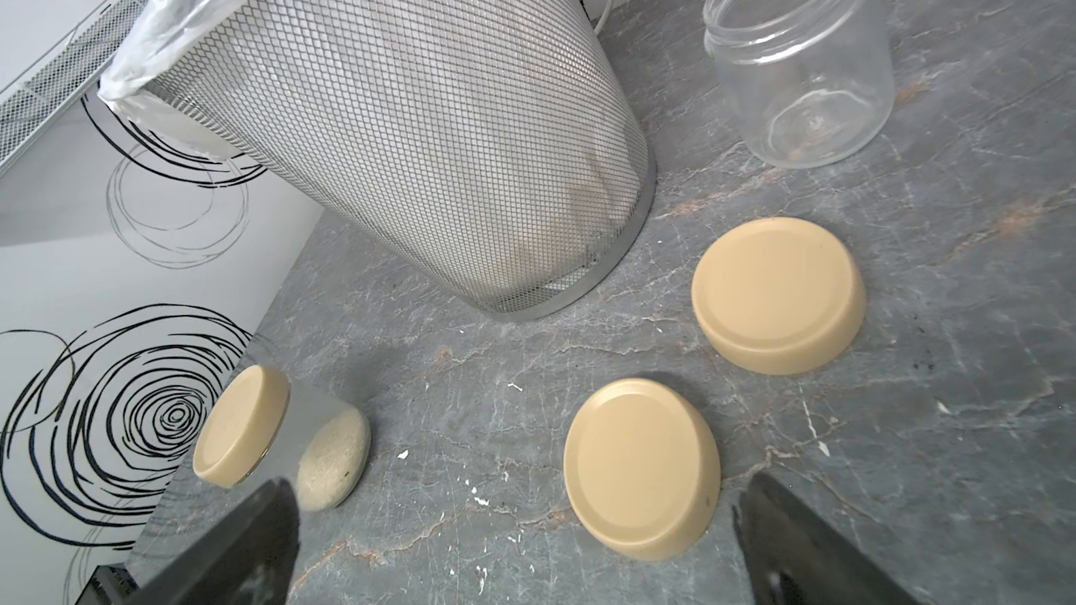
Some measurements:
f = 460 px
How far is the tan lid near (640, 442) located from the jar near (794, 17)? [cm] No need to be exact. 22
